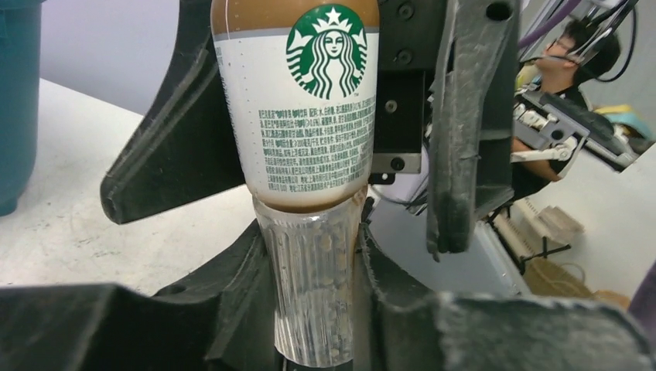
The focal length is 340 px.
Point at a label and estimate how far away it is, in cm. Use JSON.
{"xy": [299, 71], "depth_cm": 8.6}
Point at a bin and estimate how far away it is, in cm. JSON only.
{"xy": [19, 148], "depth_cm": 39.5}
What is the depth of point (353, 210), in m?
0.11
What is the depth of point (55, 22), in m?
0.66
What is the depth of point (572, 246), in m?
2.34
